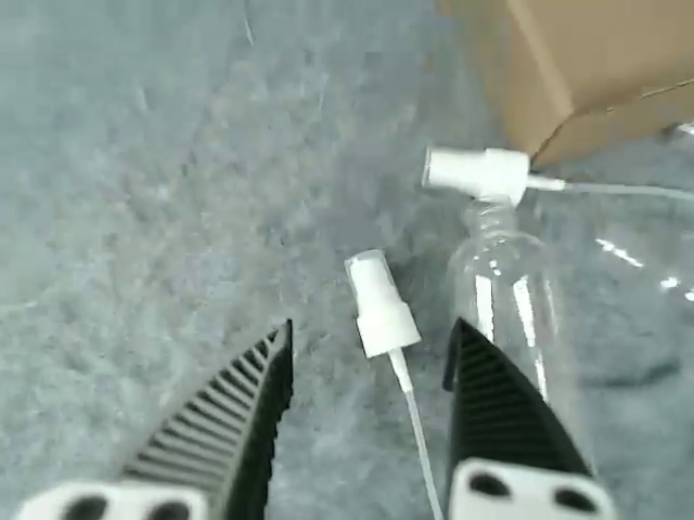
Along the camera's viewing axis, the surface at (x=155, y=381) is 0.21 m out.
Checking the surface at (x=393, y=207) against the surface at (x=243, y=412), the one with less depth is the surface at (x=243, y=412).
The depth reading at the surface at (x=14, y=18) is 0.25 m.
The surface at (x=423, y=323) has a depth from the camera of 0.20 m.
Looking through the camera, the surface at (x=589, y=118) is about 0.17 m away.
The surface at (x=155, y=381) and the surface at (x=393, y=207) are 0.13 m apart.
